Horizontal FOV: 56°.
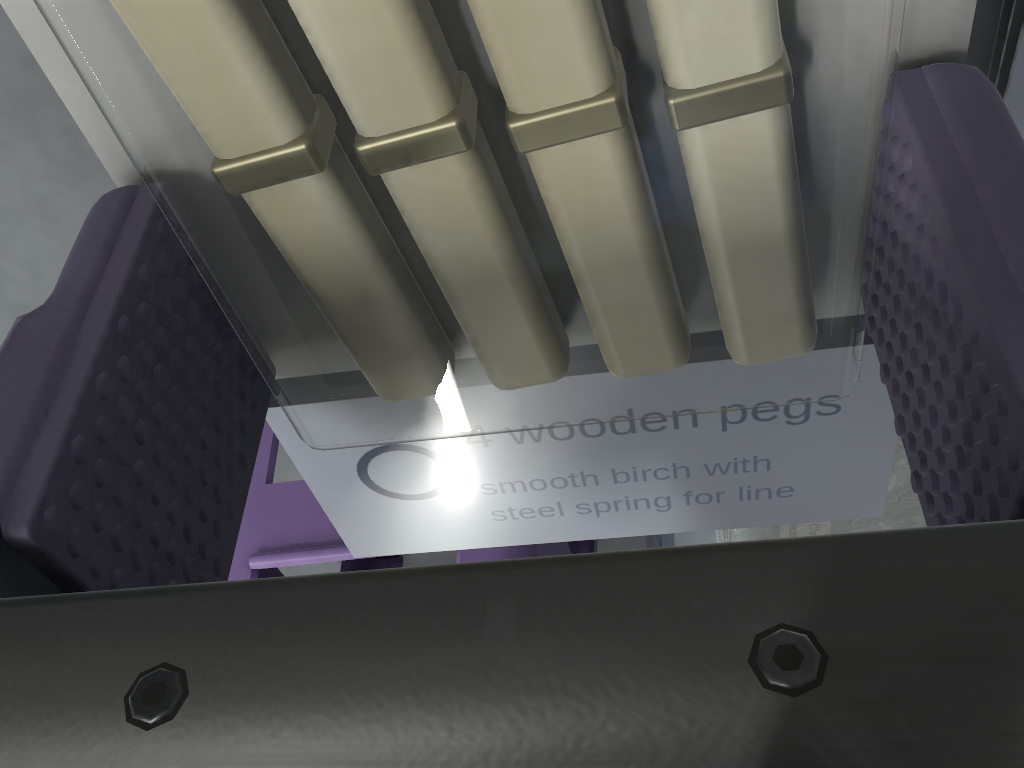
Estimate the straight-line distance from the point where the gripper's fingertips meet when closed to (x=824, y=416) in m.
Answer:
0.06

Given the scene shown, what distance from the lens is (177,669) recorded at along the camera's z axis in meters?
0.07

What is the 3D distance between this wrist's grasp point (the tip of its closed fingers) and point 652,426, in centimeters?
4.9

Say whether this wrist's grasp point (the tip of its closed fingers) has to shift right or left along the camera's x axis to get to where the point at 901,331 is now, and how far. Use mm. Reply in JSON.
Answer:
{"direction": "right", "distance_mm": 44}

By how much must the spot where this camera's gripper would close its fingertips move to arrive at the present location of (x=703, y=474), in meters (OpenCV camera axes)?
(0.032, 0.035, 0.047)

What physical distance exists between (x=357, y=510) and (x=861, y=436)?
9.5 centimetres

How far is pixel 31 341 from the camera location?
10.6 centimetres

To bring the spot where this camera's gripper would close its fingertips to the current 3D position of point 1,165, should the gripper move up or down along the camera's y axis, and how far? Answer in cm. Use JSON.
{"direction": "up", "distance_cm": 15.8}

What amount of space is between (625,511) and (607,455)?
1.9cm

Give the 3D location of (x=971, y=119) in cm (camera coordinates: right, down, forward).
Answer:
(4.7, -2.7, 10.0)

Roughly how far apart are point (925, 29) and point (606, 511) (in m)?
0.11

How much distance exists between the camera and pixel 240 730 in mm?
65

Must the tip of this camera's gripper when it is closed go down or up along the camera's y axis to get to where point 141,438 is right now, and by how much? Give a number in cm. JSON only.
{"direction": "down", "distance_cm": 2.5}

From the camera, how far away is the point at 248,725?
0.07 metres

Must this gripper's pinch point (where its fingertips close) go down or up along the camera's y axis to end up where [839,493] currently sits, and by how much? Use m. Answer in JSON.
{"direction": "down", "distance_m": 0.039}

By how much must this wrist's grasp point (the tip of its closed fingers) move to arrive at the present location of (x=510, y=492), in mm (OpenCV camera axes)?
(-3, 39, 53)

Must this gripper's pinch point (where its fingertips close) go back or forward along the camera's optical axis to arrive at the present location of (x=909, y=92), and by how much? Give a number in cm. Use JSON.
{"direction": "back", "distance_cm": 2.5}

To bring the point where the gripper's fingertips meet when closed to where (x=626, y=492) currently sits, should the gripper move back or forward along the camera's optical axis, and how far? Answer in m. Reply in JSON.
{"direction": "forward", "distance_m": 0.052}

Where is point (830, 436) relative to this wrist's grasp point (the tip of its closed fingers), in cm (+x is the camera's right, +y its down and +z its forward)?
(5.2, 2.8, 3.7)

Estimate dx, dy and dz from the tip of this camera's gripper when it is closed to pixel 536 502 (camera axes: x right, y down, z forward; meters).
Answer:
(0.002, 0.042, 0.056)
